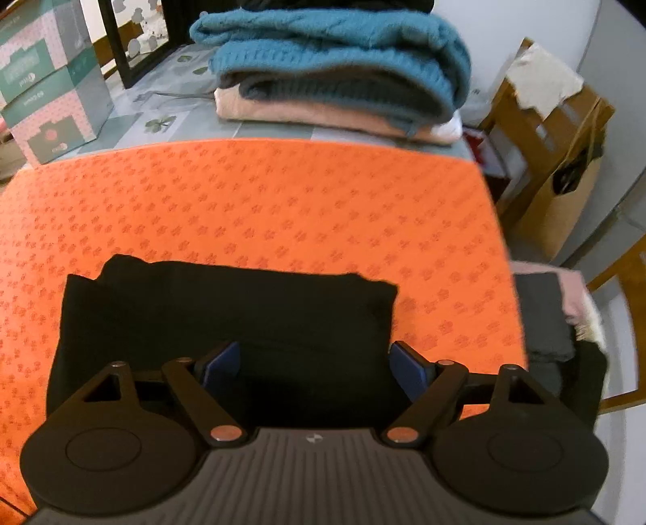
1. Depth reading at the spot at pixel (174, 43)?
22.1 inches
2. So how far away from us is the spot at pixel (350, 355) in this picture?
6.4 inches
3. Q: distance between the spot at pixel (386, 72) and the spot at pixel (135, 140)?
13.8 inches
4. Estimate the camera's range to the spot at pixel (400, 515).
1.4 inches
